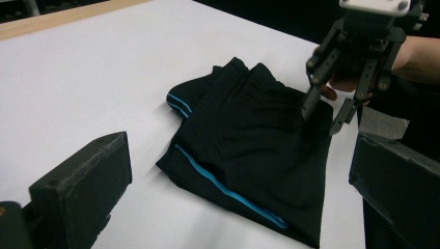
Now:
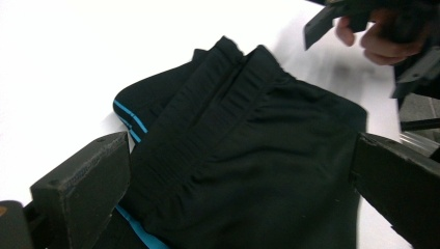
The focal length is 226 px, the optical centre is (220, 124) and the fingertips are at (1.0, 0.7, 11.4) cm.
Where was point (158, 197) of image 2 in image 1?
[205, 144]
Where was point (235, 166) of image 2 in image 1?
[247, 133]
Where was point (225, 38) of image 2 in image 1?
[236, 58]
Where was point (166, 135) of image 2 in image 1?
[203, 114]
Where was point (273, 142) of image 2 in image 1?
[270, 123]
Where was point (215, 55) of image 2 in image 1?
[229, 68]
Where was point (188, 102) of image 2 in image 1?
[214, 96]
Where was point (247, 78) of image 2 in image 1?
[252, 83]
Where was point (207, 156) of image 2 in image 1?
[230, 126]
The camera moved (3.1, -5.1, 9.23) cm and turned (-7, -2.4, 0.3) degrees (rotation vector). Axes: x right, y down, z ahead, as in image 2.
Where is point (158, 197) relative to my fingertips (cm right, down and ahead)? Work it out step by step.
Match in image 1: (205, 144)
Lens distortion: small
With the camera's turn undone = (205, 144) rotated by (7, 2.4, -0.3) degrees = (215, 116)
Shift in y = 116 - 197 = -81 px
Pixels from centre = 116 - 124 = -8 px
Depth = (focal length * move down - pixels from centre * move ahead) / shift = (226 * (-5.1) - (-8) * 9.23) / (-81) = (-1152.6 - (-73.84)) / (-81) = -1078.76 / (-81) = 13.3 cm
Right of the camera = (x - centre x) * depth / focal length = (158 - 220) * 13.3 / 226 = -3.6 cm
Down from the camera = (y - centre y) * depth / focal length = (197 - 124) * 13.3 / 226 = 4.3 cm
Offset = (right, down, depth) - fingertips = (-3.6, 4.3, 13.3) - (1.0, 0.7, 11.4) = (-4.6, 3.6, 1.9) cm
Between the fingers? no
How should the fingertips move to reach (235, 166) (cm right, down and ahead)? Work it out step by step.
Match in image 1: (247, 133)
Lens distortion: small
With the camera's turn undone = (247, 133) rotated by (7, 2.4, -0.3) degrees = (257, 105)
Shift in y = 105 - 166 = -61 px
Pixels from centre = 105 - 124 = -19 px
Depth = (focal length * move down - pixels from centre * move ahead) / shift = (226 * (-5.1) - (-19) * 9.23) / (-61) = (-1152.6 - (-175.37)) / (-61) = -977.23 / (-61) = 16.0 cm
Right of the camera = (x - centre x) * depth / focal length = (235 - 220) * 16.0 / 226 = 1.1 cm
Down from the camera = (y - centre y) * depth / focal length = (166 - 124) * 16.0 / 226 = 3.0 cm
Offset = (right, down, depth) - fingertips = (1.1, 3.0, 16.0) - (1.0, 0.7, 11.4) = (0.1, 2.3, 4.6) cm
Between the fingers? no
